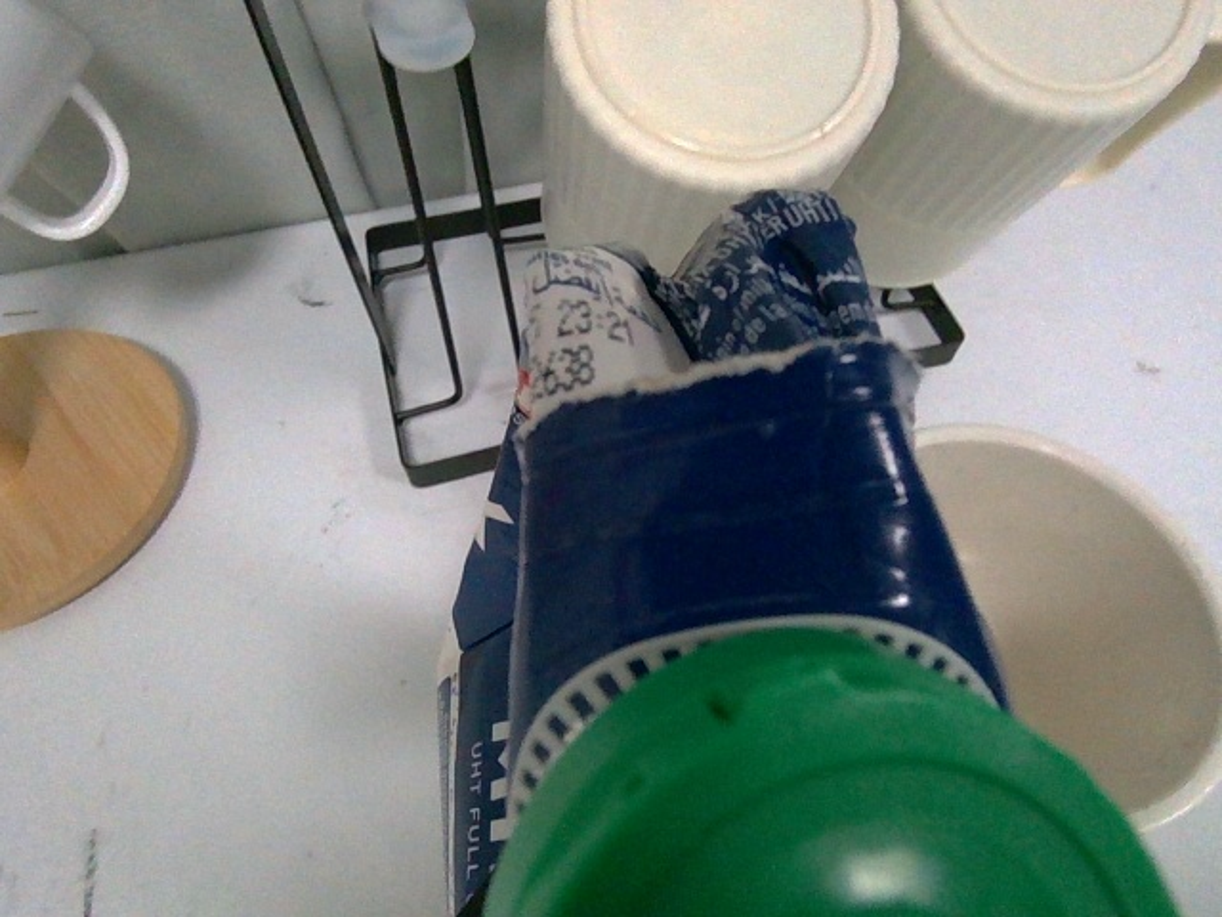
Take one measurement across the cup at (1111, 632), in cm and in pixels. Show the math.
Physical span ≈ 9.4 cm
Opposite edges: (1035, 436), (1182, 813)
Apparent span = sqrt((1182 - 1035)^2 + (813 - 436)^2) = 405 px
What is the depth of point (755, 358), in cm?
5.5
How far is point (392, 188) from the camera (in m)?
0.344
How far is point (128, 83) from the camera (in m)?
0.262
